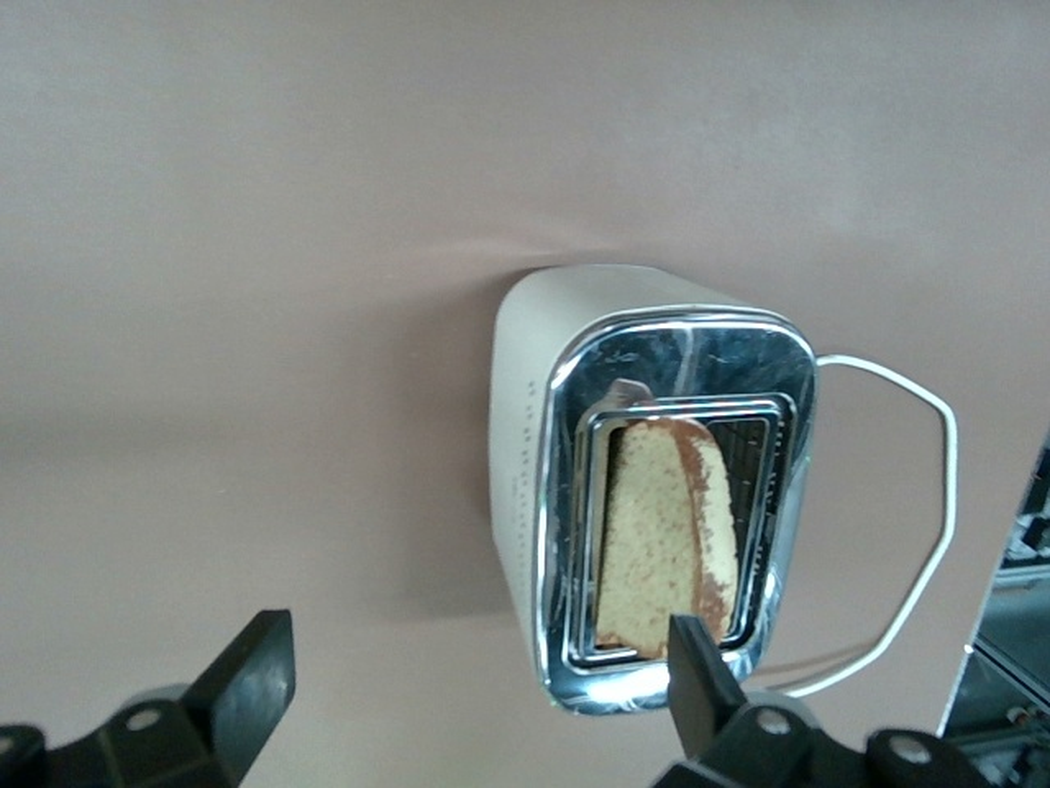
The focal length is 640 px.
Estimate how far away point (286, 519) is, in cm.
48.4
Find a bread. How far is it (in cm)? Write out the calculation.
Position in the image: (668, 540)
Opposite edges: (663, 655), (679, 419)
Size in the image = √((679 − 663)² + (655 − 419)²) = 237 px
Physical size ≈ 11.0 cm
Depth = focal length × physical size ÷ size in the image = 640 × 11.0 ÷ 237 = 29.7 cm
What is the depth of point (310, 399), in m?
0.46
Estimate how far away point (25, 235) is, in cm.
38.7
